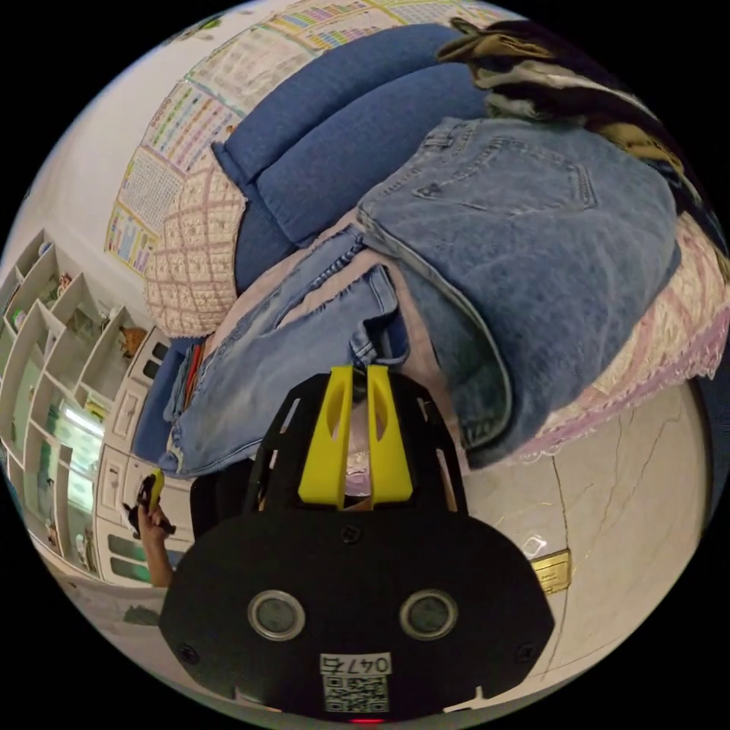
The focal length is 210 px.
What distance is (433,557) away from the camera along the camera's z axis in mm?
40

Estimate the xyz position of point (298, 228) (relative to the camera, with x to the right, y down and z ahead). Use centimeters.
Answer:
(-26.1, -53.7, 67.0)

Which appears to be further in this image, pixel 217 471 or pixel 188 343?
pixel 188 343

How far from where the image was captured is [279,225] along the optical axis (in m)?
0.69

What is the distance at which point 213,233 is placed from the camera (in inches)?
25.52

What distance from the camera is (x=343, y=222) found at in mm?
626

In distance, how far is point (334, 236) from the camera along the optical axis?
60.3 cm

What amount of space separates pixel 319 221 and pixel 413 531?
0.85 metres

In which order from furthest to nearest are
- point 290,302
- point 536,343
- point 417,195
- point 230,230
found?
point 230,230, point 290,302, point 417,195, point 536,343

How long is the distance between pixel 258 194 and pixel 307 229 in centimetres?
28.1

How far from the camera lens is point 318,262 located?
0.54 meters

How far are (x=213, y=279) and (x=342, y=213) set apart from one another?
25.92 inches

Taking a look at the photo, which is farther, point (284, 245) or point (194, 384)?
point (194, 384)

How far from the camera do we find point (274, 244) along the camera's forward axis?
2.453ft

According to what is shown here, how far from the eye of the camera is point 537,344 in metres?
0.09

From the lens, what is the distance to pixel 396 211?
236mm

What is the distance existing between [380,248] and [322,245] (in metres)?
0.36

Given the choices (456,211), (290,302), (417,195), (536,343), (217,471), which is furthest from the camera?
(290,302)

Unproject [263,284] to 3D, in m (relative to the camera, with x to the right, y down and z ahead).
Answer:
(-0.444, -0.373, 0.802)

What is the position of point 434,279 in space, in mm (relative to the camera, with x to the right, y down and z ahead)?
(58, -83, 176)

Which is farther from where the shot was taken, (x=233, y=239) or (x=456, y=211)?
(x=233, y=239)

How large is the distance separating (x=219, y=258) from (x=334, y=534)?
42.33 inches

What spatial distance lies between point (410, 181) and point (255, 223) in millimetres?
723
